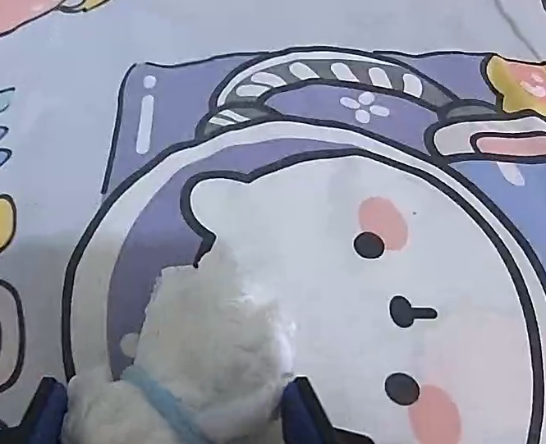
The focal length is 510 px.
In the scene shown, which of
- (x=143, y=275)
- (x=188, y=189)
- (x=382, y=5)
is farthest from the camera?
(x=382, y=5)

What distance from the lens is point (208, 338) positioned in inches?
4.55

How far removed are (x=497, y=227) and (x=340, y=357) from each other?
7.3 cm

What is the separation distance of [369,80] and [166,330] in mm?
145

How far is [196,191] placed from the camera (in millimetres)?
183

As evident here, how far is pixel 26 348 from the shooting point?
14.8 cm

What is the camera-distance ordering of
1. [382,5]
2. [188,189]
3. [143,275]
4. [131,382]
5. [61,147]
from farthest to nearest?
[382,5], [61,147], [188,189], [143,275], [131,382]

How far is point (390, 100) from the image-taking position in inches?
8.03

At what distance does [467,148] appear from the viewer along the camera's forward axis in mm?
185

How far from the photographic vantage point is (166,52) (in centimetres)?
24.0

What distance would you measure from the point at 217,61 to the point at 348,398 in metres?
0.164

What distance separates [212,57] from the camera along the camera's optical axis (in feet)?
0.762

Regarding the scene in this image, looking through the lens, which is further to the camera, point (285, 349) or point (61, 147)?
point (61, 147)

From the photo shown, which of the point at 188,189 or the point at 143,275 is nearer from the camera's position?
the point at 143,275

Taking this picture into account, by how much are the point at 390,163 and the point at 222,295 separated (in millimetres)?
91

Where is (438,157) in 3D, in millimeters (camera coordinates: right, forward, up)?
(63, 184, 24)

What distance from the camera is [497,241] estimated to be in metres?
0.160

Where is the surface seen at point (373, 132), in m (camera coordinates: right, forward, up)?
(0.040, 0.194, 0.035)

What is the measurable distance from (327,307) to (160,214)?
69mm

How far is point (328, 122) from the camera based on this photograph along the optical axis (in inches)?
7.82

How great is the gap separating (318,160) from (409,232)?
45mm

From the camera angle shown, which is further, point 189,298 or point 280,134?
point 280,134

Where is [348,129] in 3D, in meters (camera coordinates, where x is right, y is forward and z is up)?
(0.030, 0.195, 0.036)
